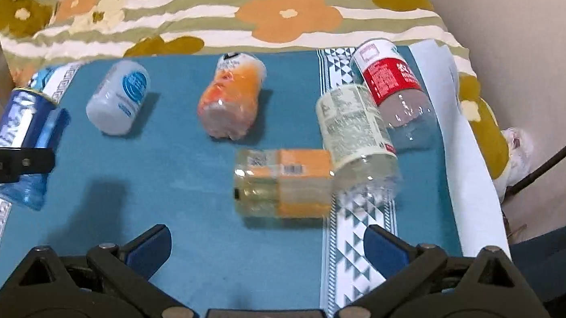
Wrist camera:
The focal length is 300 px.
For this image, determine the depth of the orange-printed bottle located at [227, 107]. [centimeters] 27.4
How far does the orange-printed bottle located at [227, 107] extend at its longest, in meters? 0.094
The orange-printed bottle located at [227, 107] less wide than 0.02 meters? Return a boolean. false
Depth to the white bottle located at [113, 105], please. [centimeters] 29.1
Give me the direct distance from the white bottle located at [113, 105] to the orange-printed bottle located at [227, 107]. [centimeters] 12.9
